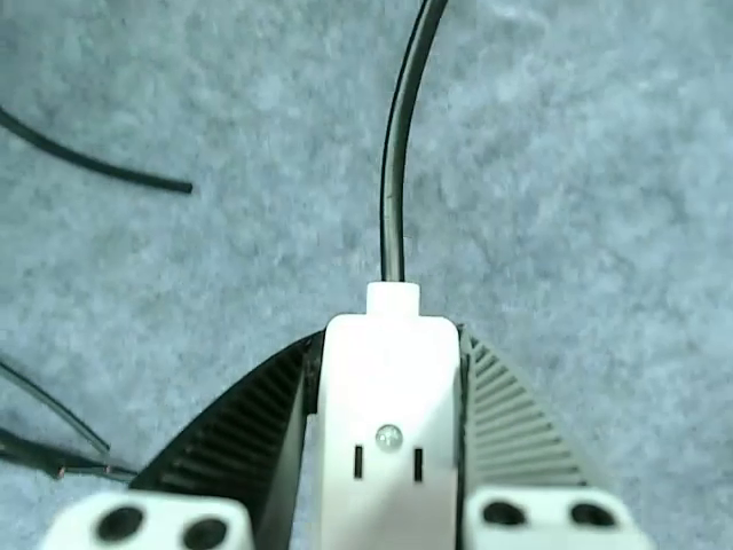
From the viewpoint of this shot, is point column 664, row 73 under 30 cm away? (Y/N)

Y

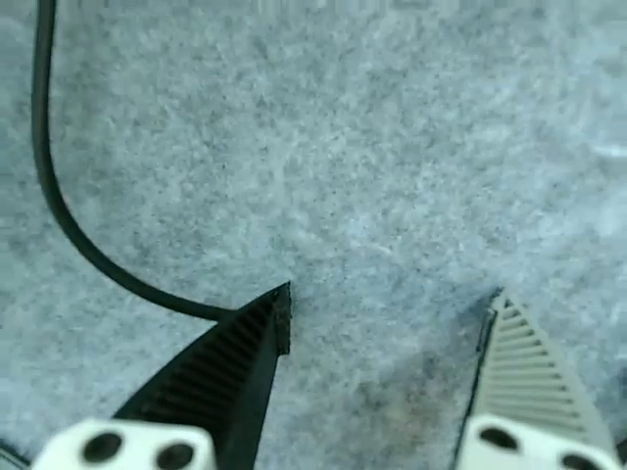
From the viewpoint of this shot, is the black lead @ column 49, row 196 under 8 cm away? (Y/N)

N

